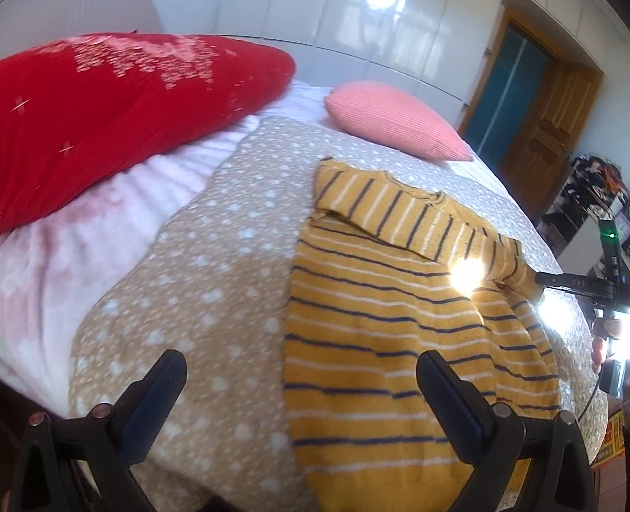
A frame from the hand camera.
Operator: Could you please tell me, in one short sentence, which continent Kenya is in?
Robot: Kenya is in Africa.
Operator: Please report the distance between the lens and the small yellow sweater @ (398, 343).
Robot: about 22.5 cm
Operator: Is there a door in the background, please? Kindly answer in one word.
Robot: Yes
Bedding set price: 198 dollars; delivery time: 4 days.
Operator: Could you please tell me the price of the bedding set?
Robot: 198 dollars
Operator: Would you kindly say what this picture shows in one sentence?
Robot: The picture shows a striped yellow top laid out on a bed with pillows, with dark gripper jaws in the foreground.
Operator: Which has more distance from the camera: the pink pillow @ (389, 122) or the beige dotted quilt @ (216, 259)?
Robot: the pink pillow
Operator: Which of the spot at pixel (184, 470) and the spot at pixel (393, 453) is at the greater distance from the camera?
Robot: the spot at pixel (393, 453)
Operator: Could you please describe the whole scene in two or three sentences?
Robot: A striped long-sleeved garment in mustard yellow, navy and white is spread out on a bed covered with a beige patterned blanket. A red pillow and a pink pillow rest on the bed, and a wooden door stands open in the background. Dark gripper jaws are visible at the bottom, and a hand holds another dark device on the right.
